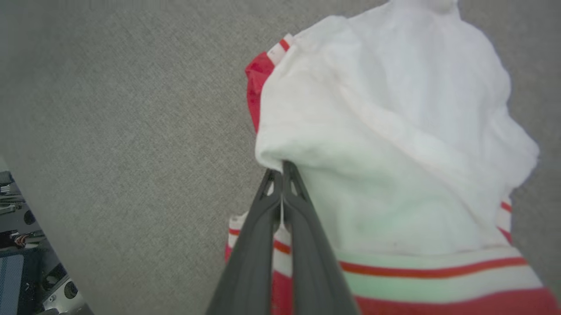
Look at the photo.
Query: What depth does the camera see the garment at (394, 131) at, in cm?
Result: Roughly 11.9 centimetres.
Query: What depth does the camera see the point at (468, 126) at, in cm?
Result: Roughly 12.3 centimetres.
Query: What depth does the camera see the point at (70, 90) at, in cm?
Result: Roughly 15.1 centimetres.
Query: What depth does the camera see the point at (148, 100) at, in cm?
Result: Roughly 14.2 centimetres.
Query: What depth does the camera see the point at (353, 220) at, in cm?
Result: Roughly 11.5 centimetres.
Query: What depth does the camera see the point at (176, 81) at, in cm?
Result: Roughly 14.1 centimetres.
